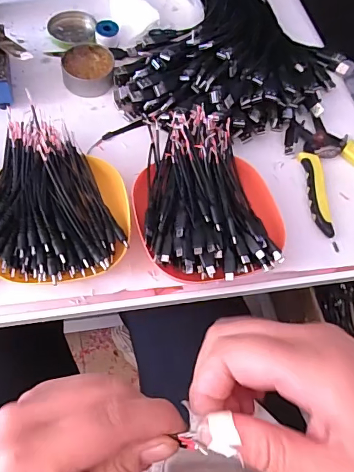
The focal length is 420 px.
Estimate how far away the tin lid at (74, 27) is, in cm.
57.5
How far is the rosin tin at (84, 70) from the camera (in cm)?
52.4
